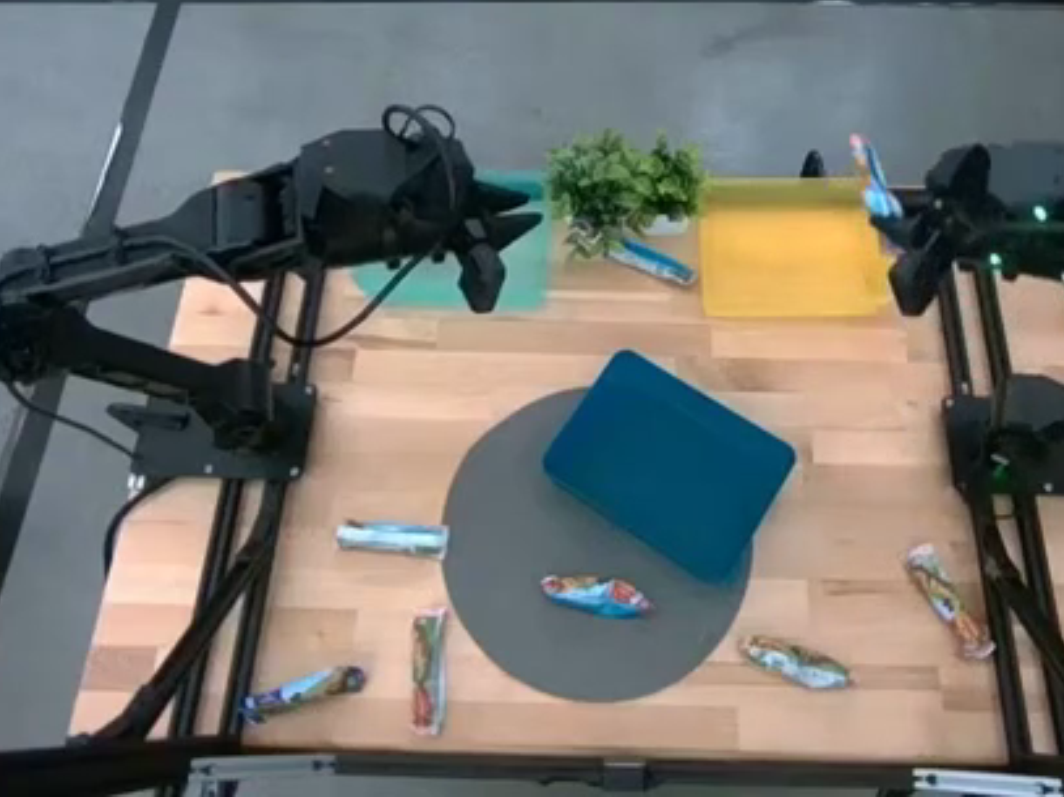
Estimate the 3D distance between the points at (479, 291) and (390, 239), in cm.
8.5
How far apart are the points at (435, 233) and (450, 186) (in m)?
0.051
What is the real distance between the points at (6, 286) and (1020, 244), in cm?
80.1
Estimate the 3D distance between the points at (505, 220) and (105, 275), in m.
0.316
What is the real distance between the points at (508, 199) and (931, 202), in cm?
37.1
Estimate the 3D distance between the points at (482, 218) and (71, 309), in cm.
38.5
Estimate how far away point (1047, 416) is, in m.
0.894
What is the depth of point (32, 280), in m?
0.641
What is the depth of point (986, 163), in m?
0.691
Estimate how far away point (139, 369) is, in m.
0.803
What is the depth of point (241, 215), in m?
0.628
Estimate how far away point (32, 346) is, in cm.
67.8
